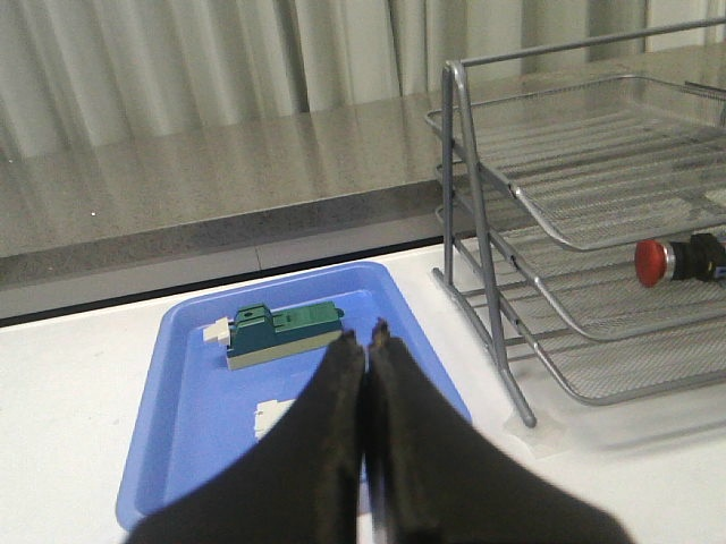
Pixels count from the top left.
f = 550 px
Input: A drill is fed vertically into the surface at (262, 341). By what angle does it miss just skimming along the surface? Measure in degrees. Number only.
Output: 4
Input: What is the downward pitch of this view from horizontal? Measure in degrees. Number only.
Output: 28
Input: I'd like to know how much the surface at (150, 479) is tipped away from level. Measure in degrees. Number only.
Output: 61
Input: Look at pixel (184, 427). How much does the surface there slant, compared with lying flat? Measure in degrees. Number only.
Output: 5
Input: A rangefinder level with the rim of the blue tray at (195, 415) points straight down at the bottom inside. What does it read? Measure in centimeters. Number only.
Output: 3.0
